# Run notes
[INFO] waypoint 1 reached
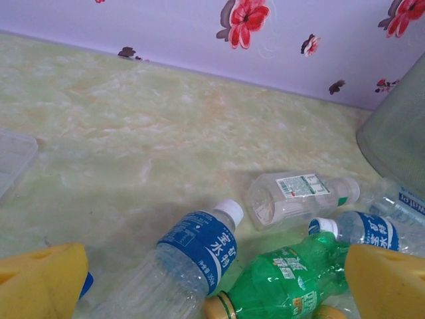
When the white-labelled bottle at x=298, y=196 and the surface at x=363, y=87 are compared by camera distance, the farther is the surface at x=363, y=87.
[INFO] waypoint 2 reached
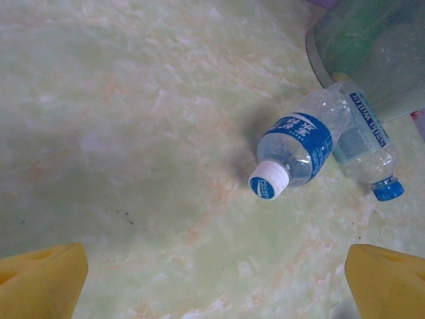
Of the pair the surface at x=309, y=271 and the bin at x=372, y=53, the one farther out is the bin at x=372, y=53.
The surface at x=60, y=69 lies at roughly 21 cm from the camera.
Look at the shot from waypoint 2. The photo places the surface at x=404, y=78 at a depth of 34 cm.
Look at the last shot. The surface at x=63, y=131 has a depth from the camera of 19 cm.
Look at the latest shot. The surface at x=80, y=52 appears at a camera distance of 22 cm.
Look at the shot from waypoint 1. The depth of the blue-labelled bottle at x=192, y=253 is 21 cm.
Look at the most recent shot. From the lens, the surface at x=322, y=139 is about 24 cm away.
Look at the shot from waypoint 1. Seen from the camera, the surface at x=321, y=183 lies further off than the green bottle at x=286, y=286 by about 10 cm.
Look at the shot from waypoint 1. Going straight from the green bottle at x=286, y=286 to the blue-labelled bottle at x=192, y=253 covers 9 cm.
